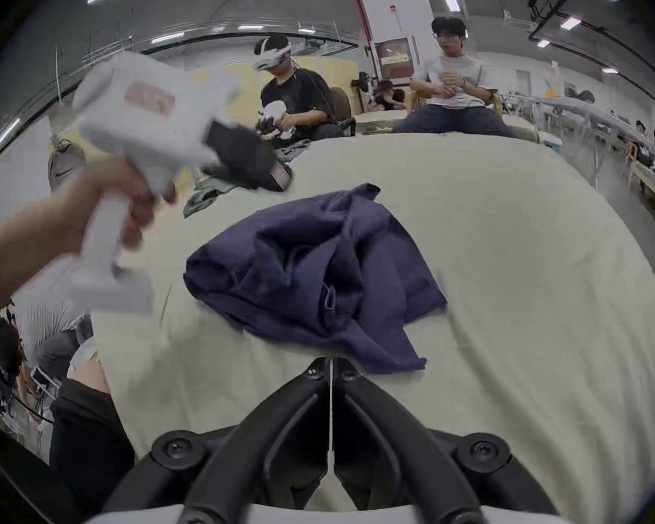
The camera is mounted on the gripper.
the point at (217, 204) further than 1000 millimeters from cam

Nope

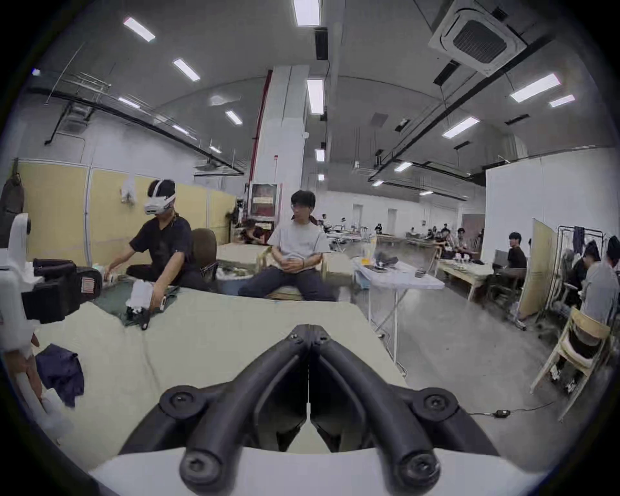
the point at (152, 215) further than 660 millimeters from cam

Yep

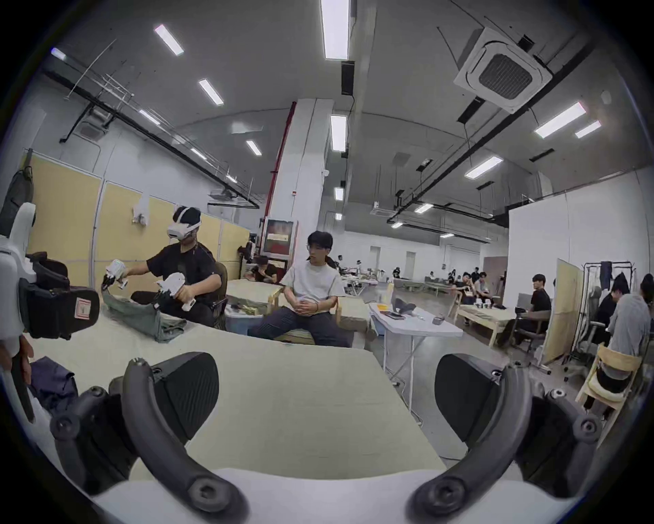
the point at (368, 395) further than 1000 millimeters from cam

Nope

